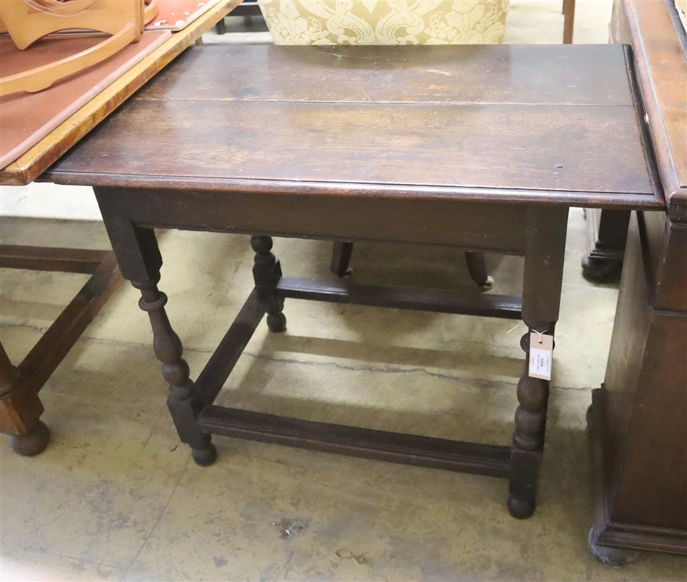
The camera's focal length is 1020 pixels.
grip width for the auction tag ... 0.04m
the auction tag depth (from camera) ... 1.60m
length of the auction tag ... 0.07m
